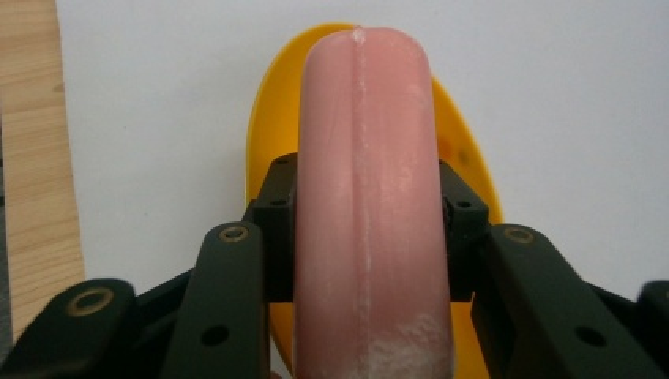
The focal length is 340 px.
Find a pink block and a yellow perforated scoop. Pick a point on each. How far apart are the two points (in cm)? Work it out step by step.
Pink block: pixel (373, 313), depth ≈ 6.8 cm
Yellow perforated scoop: pixel (275, 114), depth ≈ 11.1 cm
Offset in the image plane ≈ 5.6 cm
Depth offset = 11.1 - 6.8 = 4.3 cm
Distance = sqrt(offset in the image plane^2 + depth offset^2) = sqrt(5.6^2 + 4.3^2) = 7.1 cm
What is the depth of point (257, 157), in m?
0.09
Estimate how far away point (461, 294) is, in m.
0.09
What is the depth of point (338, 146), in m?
0.08
